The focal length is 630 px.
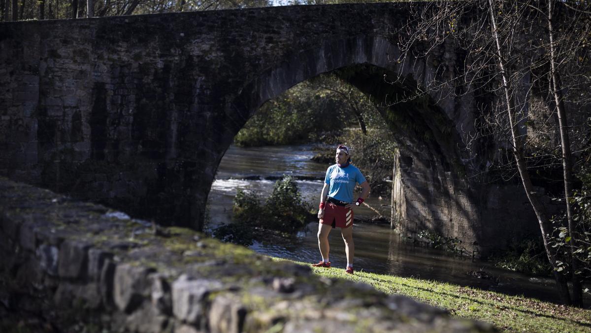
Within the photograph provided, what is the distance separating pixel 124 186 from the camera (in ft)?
33.7

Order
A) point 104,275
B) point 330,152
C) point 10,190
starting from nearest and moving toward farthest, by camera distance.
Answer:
point 104,275
point 10,190
point 330,152

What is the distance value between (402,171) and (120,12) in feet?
37.8

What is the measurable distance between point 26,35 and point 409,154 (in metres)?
8.95

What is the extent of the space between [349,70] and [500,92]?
2922mm

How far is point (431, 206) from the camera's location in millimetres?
14648

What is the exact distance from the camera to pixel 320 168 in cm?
2422

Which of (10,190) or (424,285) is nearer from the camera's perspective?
(10,190)

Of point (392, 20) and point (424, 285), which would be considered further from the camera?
point (392, 20)

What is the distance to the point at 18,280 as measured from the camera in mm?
3475

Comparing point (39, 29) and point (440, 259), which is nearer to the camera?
point (39, 29)

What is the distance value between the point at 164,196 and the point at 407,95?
560 cm

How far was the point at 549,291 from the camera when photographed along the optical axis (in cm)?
1125

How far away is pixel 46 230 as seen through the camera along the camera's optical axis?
3.31 metres

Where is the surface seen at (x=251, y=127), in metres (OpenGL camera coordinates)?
(-2.12, 1.89, -30.45)

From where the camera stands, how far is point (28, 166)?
31.1 feet

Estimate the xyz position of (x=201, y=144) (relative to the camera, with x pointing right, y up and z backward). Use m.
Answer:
(-1.60, 0.37, -10.63)

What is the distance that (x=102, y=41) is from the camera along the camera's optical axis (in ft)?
32.0

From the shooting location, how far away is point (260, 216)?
15.4 m

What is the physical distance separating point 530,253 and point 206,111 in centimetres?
720

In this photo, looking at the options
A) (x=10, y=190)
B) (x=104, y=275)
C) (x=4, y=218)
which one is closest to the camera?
(x=104, y=275)

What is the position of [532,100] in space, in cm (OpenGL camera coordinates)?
(504, 140, -1333)

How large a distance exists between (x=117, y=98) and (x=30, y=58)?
1.40m
